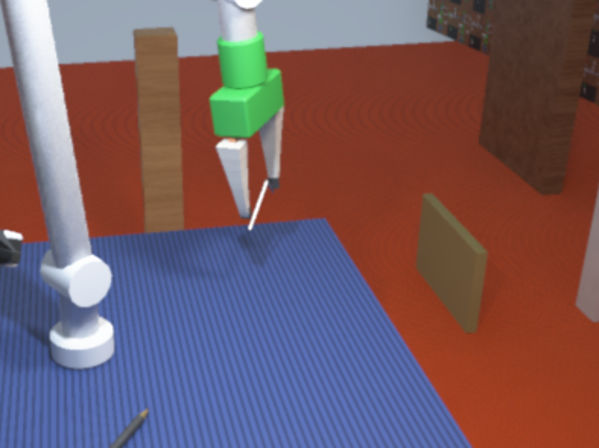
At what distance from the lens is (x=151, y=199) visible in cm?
228.5

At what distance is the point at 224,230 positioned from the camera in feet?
4.616

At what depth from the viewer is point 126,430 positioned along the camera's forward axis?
3.064ft

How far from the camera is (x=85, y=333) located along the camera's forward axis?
104.6cm
